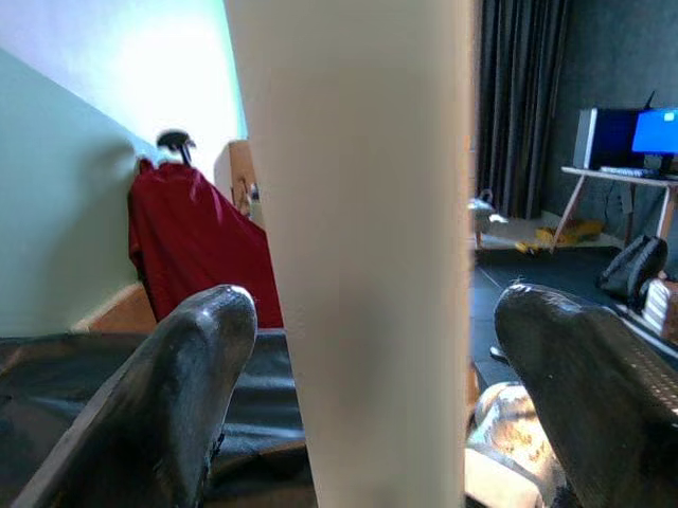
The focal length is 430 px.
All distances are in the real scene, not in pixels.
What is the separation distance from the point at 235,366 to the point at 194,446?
0.021 meters

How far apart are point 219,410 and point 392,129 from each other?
5.9 cm

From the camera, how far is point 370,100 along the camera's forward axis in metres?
0.066

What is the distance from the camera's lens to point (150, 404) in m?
0.062

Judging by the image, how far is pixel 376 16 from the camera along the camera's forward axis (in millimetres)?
66

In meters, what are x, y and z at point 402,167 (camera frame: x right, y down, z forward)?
(0.010, -0.014, 0.069)

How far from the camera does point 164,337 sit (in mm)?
72

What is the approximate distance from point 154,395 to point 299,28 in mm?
60

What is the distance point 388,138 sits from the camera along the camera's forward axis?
68 millimetres

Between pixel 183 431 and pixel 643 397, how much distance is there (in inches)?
2.66

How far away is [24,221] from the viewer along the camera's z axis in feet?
2.756

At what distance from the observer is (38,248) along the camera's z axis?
866 millimetres

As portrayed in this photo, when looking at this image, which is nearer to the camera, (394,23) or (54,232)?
(394,23)

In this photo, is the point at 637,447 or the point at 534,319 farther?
the point at 534,319

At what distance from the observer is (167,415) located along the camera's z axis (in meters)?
0.063

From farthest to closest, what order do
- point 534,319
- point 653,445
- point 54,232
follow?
point 54,232, point 534,319, point 653,445

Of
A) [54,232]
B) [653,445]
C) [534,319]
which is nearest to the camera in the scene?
[653,445]

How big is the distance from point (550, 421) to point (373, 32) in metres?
0.076

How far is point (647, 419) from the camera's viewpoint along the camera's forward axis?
0.193 feet

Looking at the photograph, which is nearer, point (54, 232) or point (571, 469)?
point (571, 469)

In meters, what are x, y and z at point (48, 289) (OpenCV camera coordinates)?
(-0.605, 0.074, 0.881)

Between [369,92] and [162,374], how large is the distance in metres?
0.053

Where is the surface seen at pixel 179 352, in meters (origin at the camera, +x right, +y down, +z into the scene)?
(-0.026, 0.016, 0.068)
